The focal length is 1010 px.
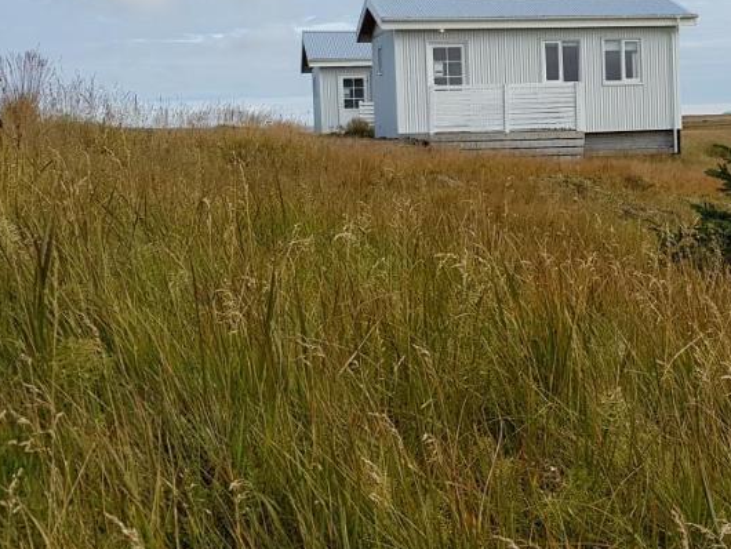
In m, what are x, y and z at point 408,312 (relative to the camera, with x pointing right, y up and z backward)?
(0.19, -0.15, -4.20)

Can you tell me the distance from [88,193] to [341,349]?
241 centimetres

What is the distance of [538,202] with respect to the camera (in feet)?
38.8

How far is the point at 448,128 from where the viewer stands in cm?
3062

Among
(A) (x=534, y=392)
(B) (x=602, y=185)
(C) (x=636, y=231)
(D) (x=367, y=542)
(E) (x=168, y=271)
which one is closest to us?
(D) (x=367, y=542)

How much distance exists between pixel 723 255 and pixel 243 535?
7.09m

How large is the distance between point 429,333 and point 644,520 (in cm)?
143

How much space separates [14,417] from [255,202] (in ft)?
11.7

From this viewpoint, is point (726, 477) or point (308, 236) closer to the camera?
point (726, 477)

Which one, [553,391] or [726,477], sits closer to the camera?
[726,477]

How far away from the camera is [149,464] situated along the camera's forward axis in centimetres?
302

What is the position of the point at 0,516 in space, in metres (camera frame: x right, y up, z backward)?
(-0.83, -0.55, -2.67)

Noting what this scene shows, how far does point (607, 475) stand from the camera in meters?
3.14

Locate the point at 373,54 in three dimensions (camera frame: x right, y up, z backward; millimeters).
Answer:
(294, 7956, -36551)

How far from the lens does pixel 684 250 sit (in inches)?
308

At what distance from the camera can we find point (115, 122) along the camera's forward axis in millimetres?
10791

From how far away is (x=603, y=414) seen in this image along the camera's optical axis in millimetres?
3427

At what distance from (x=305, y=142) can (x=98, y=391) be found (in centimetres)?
1335

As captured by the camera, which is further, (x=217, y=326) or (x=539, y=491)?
(x=217, y=326)

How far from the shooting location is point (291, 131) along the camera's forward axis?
19.8 metres

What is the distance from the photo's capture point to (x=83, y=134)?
964cm

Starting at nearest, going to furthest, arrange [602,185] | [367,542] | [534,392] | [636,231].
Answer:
[367,542], [534,392], [636,231], [602,185]

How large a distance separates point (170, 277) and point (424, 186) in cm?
688
